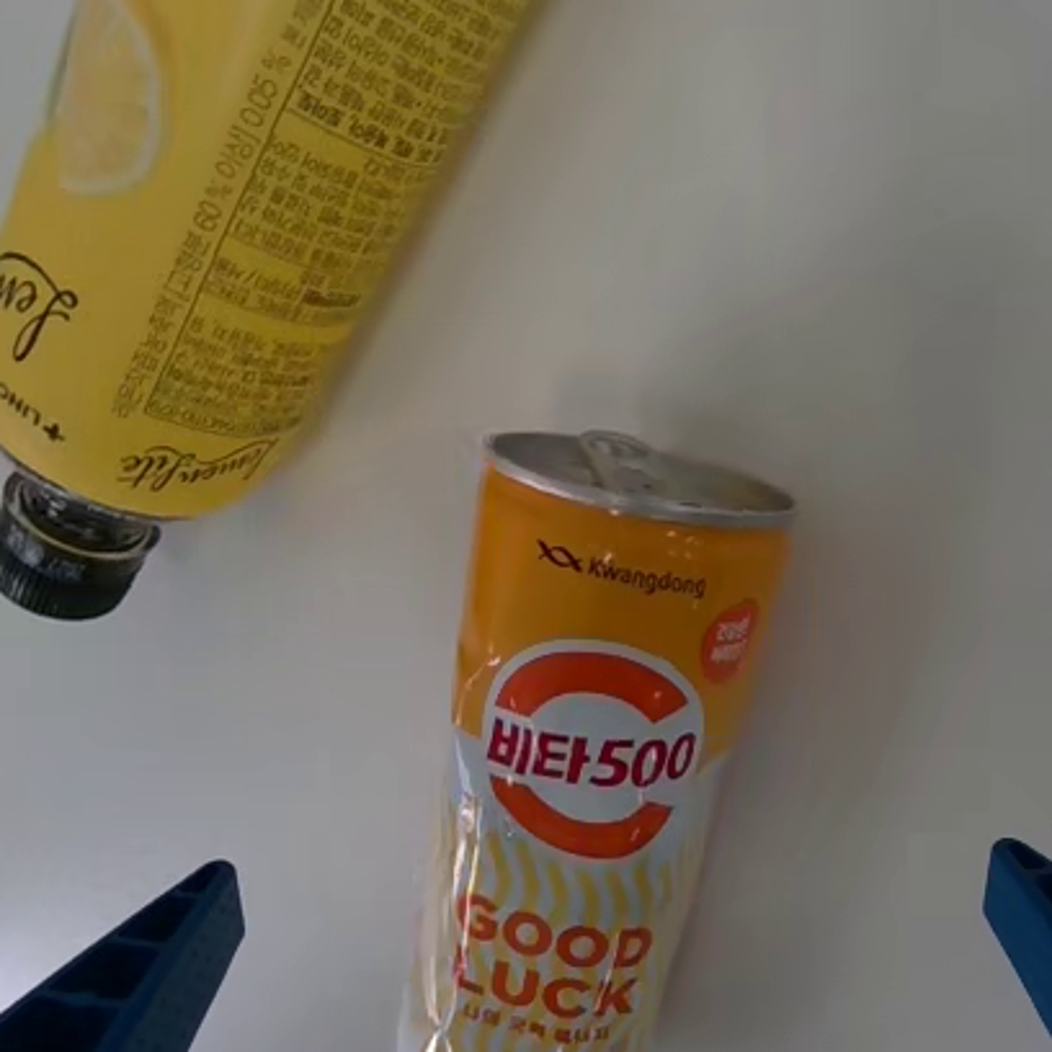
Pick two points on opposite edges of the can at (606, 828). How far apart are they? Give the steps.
Real span ≈ 4.3 cm
Endpoints: (448, 799), (702, 846)
Span in the image = sqrt((702 - 448)^2 + (846 - 799)^2) = 258 px
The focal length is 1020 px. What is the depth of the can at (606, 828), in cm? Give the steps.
Depth = focal length * real span / span in the image = 1020 * 4.3 / 258 = 17.0 cm
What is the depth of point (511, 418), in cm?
20.8
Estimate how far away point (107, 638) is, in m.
0.28
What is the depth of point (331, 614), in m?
0.24
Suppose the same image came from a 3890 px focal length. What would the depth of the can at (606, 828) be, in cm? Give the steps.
Depth = focal length * real span / span in the image = 3890 * 4.3 / 258 = 64.8 cm
